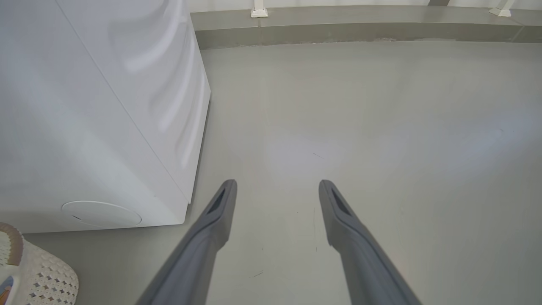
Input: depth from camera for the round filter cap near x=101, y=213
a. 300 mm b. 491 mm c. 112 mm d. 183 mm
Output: a. 300 mm
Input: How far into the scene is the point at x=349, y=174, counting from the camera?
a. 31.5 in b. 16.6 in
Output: b. 16.6 in
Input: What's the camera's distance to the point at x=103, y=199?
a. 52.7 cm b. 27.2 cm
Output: b. 27.2 cm
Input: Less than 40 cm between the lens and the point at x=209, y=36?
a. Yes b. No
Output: b. No
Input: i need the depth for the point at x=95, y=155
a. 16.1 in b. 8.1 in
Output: b. 8.1 in
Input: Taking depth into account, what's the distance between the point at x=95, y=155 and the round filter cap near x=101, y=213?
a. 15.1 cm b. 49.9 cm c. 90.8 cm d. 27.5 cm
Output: a. 15.1 cm
